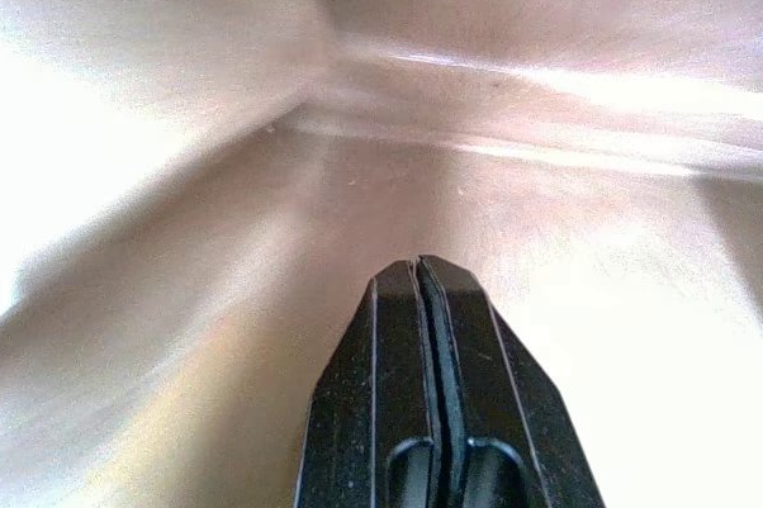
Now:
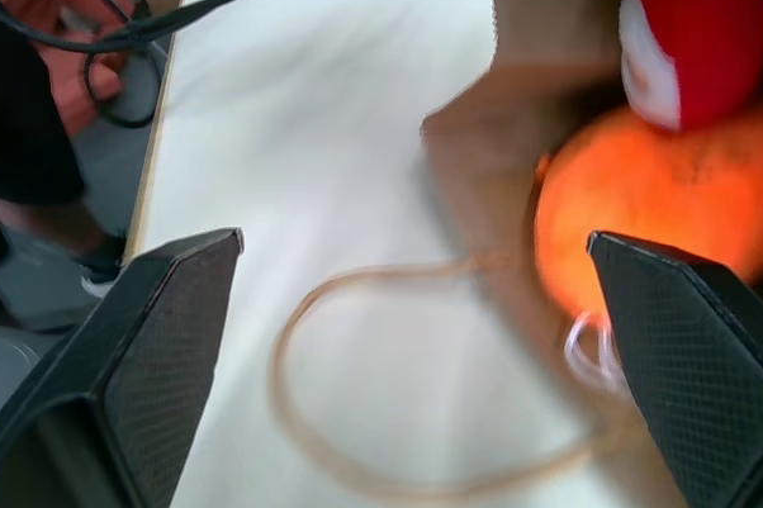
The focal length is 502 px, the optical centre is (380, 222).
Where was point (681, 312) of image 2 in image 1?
on the gripper
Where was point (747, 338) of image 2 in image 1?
on the gripper
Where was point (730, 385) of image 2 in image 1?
on the gripper
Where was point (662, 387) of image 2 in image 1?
on the gripper
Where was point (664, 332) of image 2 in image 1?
on the gripper
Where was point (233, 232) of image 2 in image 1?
on the gripper
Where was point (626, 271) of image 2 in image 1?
on the gripper
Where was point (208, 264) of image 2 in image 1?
on the gripper
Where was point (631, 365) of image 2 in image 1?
on the gripper
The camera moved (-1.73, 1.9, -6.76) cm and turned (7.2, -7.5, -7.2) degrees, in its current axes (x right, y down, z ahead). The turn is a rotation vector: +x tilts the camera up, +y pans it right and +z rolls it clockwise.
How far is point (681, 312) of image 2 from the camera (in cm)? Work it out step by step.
Same point in image 1: it moves with the camera, so can't triangulate
Estimated depth ≈ 7.2 cm
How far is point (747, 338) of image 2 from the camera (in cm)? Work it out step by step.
Same point in image 1: it moves with the camera, so can't triangulate
Estimated depth ≈ 6.1 cm
